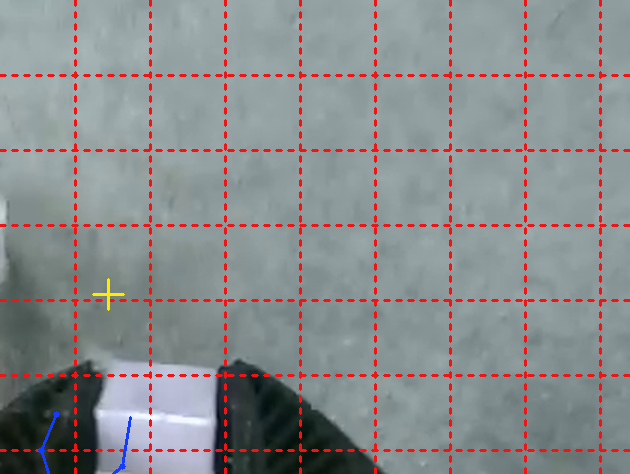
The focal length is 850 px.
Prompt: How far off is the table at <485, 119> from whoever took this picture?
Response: 0.341 meters

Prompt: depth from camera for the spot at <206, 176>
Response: 0.318 meters

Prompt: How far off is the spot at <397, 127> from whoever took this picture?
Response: 0.335 meters

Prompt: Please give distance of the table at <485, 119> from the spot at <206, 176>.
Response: 0.109 meters

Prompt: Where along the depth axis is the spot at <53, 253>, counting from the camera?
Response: 0.302 meters

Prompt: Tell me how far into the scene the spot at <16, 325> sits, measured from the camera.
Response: 0.293 meters

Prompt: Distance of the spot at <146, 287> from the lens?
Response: 0.304 meters

